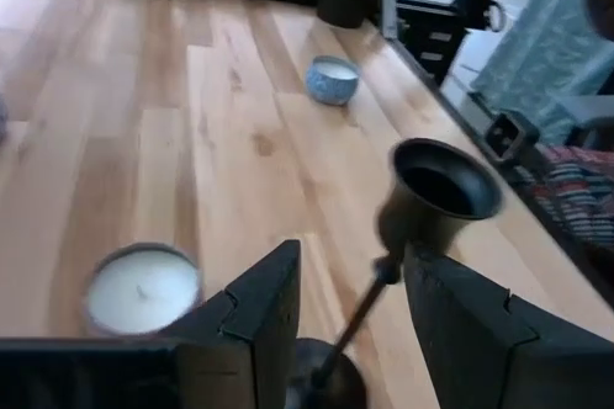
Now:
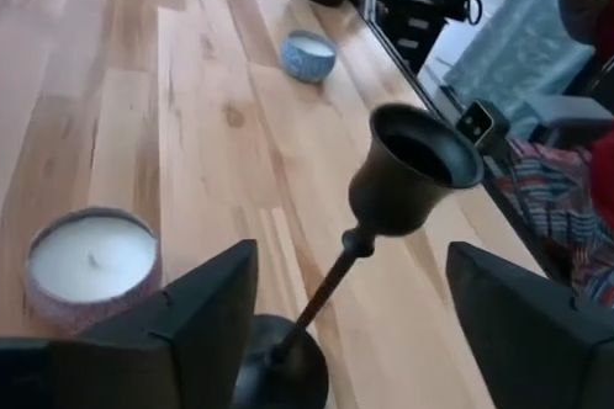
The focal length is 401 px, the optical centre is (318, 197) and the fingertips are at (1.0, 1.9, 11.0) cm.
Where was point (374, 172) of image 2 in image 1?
[397, 206]
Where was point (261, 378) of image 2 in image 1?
[303, 403]
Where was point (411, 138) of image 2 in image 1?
[431, 170]
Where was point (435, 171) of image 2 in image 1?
[455, 203]
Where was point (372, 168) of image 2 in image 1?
[395, 202]
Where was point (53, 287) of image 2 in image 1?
[107, 320]
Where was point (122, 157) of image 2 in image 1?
[163, 192]
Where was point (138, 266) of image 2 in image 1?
[182, 296]
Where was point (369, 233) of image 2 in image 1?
[396, 262]
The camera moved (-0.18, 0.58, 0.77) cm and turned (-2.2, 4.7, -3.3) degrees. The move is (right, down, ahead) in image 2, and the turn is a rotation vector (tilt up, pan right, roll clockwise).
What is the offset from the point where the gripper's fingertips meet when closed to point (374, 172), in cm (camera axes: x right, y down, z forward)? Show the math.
Same point in image 1: (397, 206)
Lens distortion: small
Corrected for the turn = (397, 206) rotated by (2.2, -4.7, 3.3) degrees = (363, 194)
Shift in y = 194 - 172 = 22 px
Pixels from centre = 194 - 197 = -3 px
Depth = (focal length × move down - pixels from centre × move ahead) / shift = (401 × 0.58 - (-3) × 0.77) / 22 = (232.58 - (-2.31)) / 22 = 234.89 / 22 = 10.7 cm
Right of the camera = (x - centre x) × depth / focal length = (374 - 318) × 10.7 / 401 = 1.5 cm
Down from the camera = (y - centre y) × depth / focal length = (172 - 197) × 10.7 / 401 = -0.7 cm
Offset = (right, down, depth) - fingertips = (1.5, -0.7, 10.7) - (1.0, 1.9, 11.0) = (0.5, -2.6, -0.3) cm
Between the fingers? no
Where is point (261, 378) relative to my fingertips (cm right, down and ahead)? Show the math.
Same point in image 1: (303, 403)
Lens distortion: small
Corrected for the turn = (303, 403) rotated by (2.2, -4.7, 3.3) degrees = (259, 383)
Shift in y = 383 - 378 = 5 px, too small to triangulate
Depth ≈ 19.9 cm
Right of the camera = (x - centre x) × depth / focal length = (261 - 318) × 19.9 / 401 = -2.8 cm
Down from the camera = (y - centre y) × depth / focal length = (378 - 197) × 19.9 / 401 = 9.0 cm
Offset = (right, down, depth) - fingertips = (-2.8, 9.0, 19.9) - (1.0, 1.9, 11.0) = (-3.8, 7.1, 8.9) cm
Between the fingers? no
